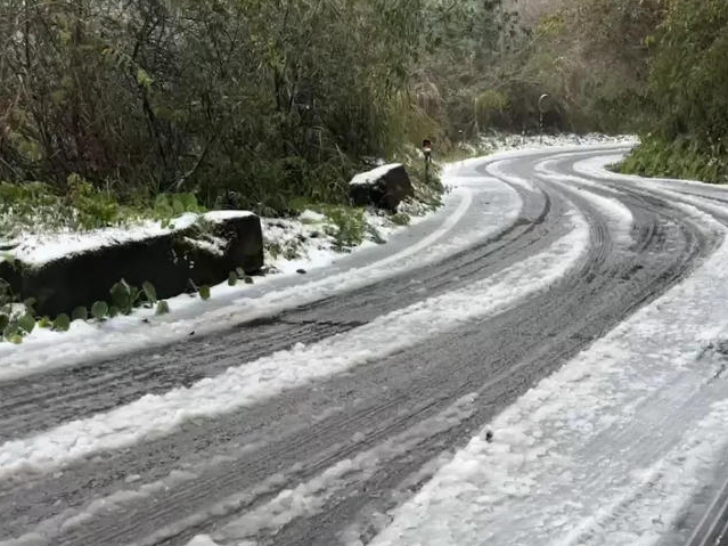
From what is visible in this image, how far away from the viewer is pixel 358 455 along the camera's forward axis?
2.56 metres

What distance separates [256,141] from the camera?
823 centimetres

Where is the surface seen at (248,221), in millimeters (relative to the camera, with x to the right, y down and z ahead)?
(-924, -415, 5897)

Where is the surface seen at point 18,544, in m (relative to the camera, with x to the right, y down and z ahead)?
(-0.96, 0.76, 2.08)

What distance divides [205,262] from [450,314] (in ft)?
6.57

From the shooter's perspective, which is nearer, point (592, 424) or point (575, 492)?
point (575, 492)

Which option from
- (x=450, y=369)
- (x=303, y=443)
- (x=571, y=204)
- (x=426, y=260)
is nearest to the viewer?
(x=303, y=443)

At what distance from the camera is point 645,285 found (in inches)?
201

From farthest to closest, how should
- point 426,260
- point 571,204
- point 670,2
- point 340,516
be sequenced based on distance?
1. point 670,2
2. point 571,204
3. point 426,260
4. point 340,516

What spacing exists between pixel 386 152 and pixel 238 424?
9.21 m

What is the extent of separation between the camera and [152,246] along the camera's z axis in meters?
5.03

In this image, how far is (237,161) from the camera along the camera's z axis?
25.4ft

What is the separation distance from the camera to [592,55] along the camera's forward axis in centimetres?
2028

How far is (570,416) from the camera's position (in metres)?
2.80

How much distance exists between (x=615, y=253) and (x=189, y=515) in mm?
5260

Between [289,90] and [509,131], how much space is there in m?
40.0

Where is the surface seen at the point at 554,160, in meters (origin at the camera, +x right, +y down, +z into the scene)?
(7.38, -4.38, 27.09)

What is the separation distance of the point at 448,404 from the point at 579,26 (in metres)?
18.4

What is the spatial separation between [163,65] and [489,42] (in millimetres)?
15111

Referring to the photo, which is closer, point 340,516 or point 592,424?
point 340,516

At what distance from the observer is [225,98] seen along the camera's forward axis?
7.45 metres

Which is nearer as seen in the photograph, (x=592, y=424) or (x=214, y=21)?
(x=592, y=424)

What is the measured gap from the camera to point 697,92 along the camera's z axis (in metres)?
15.6
